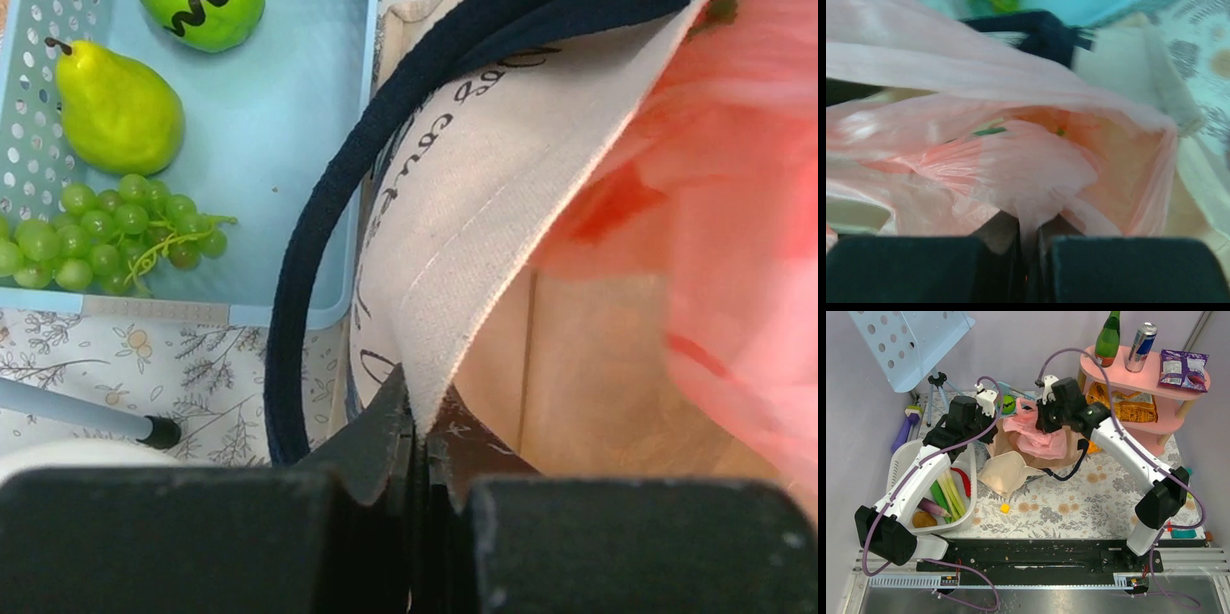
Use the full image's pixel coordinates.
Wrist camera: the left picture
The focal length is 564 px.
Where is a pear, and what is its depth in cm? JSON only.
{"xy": [117, 110], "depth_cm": 33.1}
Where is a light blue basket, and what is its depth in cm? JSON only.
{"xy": [278, 157], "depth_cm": 39.8}
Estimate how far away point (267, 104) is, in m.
0.403
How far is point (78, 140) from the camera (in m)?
0.342
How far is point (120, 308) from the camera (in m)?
0.302
